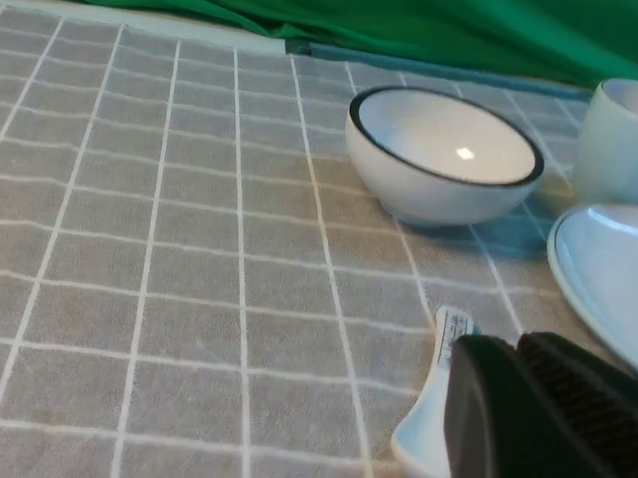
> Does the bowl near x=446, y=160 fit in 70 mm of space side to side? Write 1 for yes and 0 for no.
0
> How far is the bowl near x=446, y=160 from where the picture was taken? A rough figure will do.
Approximately 17 in.
